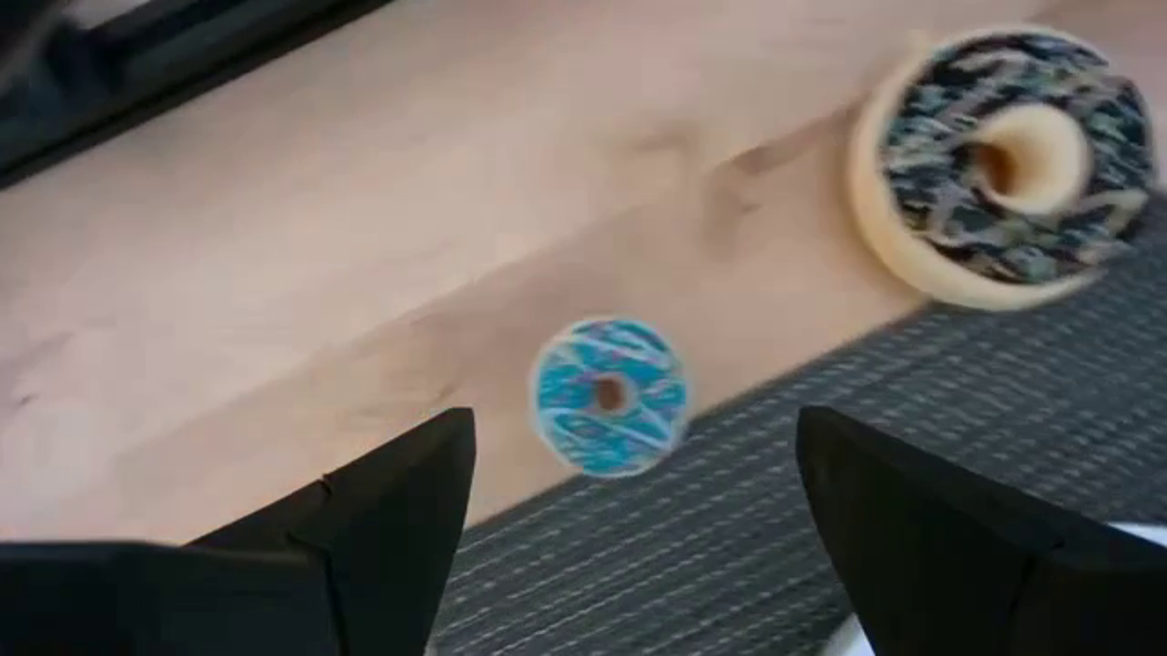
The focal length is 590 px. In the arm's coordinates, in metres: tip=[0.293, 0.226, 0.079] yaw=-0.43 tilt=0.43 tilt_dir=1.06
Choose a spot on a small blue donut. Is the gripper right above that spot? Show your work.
Small blue donut: pixel (611, 396)
Going straight down, the gripper lands at: (614, 416)
Error right in the picture ≈ -0.002 m
Error up in the picture ≈ 0.006 m
Picture right, in the arm's axes = (cos(yaw), sin(yaw)) = (cos(-0.43), sin(-0.43)) = (0.909, -0.417)
Picture up, in the arm's axes = (-sin(yaw), cos(yaw)) = (0.417, 0.909)
Move = error right × picture right + error up × picture up = -0.002 × (0.909, -0.417) + 0.006 × (0.417, 0.909) = (0.001, 0.006) m
Goal = tip + move = (0.293, 0.226) + (0.001, 0.006) = (0.294, 0.232) m
Distance to move = √(0.001² + 0.006²) = 0.006 m
Lined up (within 0.02 m)? 0.006 < 0.02, so yes
